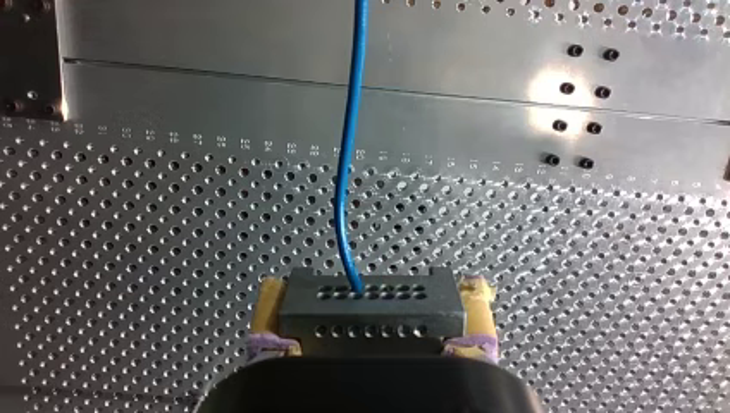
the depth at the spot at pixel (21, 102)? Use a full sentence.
In camera coordinates, the spot at pixel (21, 102) has a depth of 435 mm.
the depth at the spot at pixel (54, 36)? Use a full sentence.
In camera coordinates, the spot at pixel (54, 36) has a depth of 420 mm.
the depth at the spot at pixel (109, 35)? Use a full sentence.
In camera coordinates, the spot at pixel (109, 35) has a depth of 424 mm.
